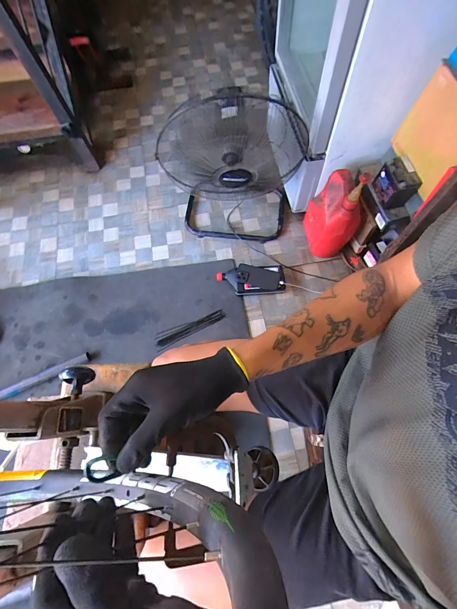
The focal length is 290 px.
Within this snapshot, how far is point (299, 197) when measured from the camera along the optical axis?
1180 mm

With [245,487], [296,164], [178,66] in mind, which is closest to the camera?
[245,487]

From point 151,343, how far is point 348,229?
2.671 ft

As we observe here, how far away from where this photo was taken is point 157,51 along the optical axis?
161.1 cm

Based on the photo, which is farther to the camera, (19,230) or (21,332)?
(19,230)

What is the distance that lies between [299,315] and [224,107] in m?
0.84

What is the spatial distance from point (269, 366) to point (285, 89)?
1201 mm

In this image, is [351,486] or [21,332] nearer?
[351,486]

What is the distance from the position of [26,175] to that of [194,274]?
2.960ft

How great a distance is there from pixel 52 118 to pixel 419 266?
60.05 inches

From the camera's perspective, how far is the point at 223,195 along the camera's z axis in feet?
3.96

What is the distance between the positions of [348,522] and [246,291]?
2.658 feet

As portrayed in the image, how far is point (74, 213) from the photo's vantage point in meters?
1.34

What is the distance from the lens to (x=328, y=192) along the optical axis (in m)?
0.98

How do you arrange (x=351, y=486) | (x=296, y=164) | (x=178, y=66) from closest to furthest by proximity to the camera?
(x=351, y=486)
(x=296, y=164)
(x=178, y=66)

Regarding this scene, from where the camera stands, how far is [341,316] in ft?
1.12

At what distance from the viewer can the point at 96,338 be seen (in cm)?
110.8

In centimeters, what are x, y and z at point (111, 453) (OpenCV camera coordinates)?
(-11.1, 14.4, 28.0)

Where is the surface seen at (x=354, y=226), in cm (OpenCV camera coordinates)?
(42.8, -26.2, 98.8)

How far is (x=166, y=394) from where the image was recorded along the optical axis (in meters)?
0.28

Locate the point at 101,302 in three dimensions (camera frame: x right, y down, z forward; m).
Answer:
(-0.487, -0.005, 1.148)

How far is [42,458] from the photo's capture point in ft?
1.96

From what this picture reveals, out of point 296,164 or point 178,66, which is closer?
point 296,164
